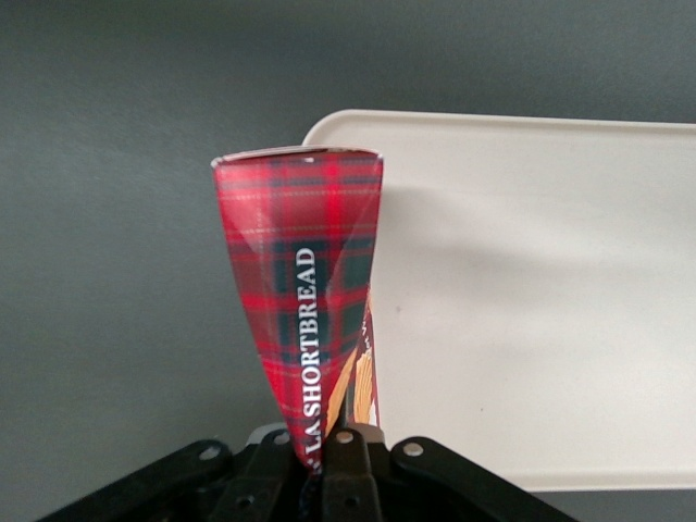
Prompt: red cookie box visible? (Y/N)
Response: Y

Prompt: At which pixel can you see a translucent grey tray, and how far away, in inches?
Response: no translucent grey tray in view

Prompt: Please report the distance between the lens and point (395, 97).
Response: 10.6 in

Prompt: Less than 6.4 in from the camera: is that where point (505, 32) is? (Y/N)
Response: N

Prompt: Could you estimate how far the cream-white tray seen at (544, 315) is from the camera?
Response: 11.6 in

